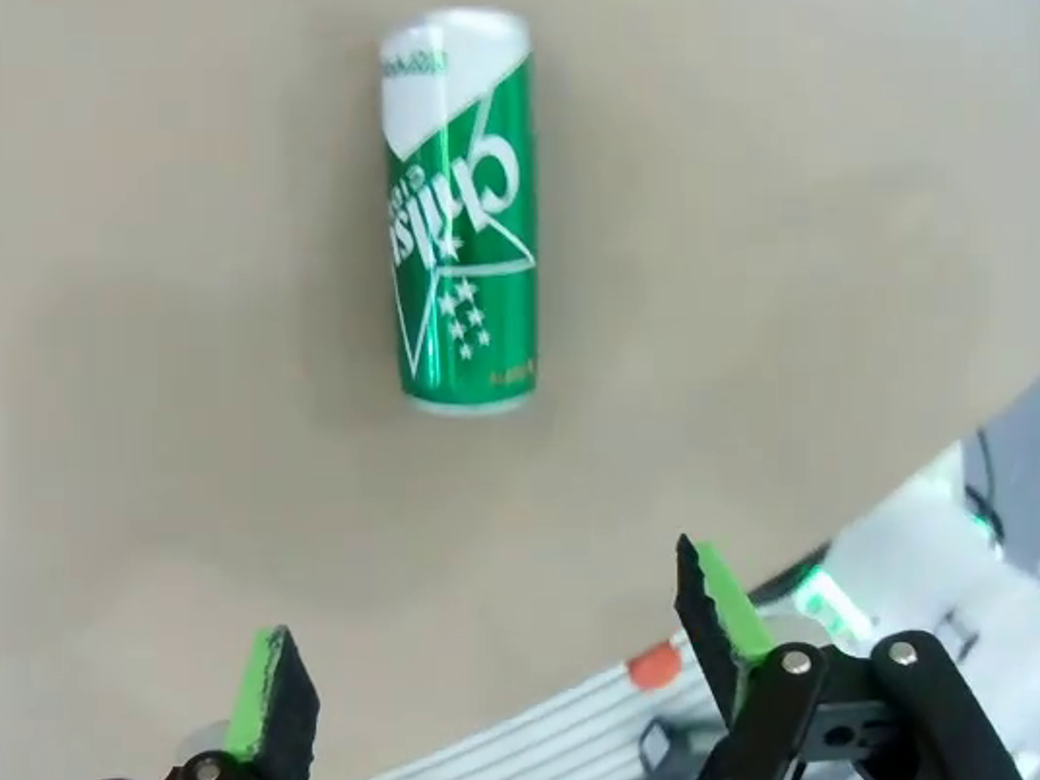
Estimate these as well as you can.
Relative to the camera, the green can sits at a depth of 22.2 cm.
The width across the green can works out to 5.0 cm.
